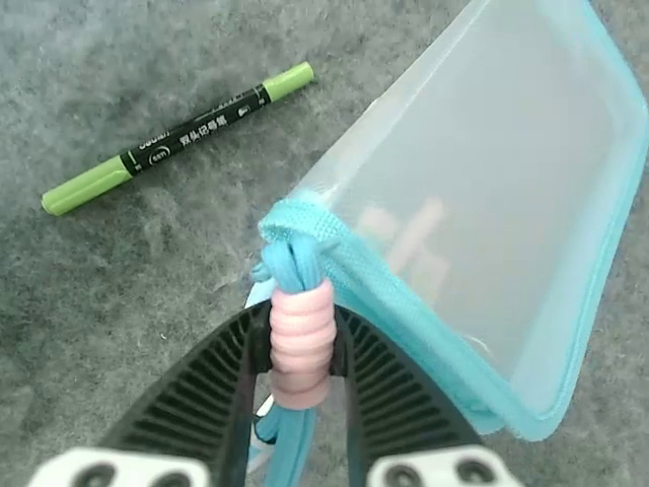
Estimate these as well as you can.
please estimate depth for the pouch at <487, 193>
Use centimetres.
23.2cm
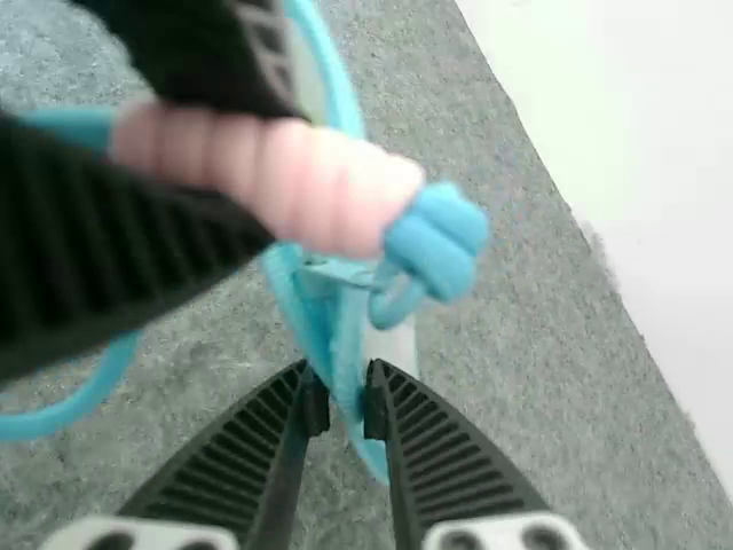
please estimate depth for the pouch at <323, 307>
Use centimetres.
12.6cm
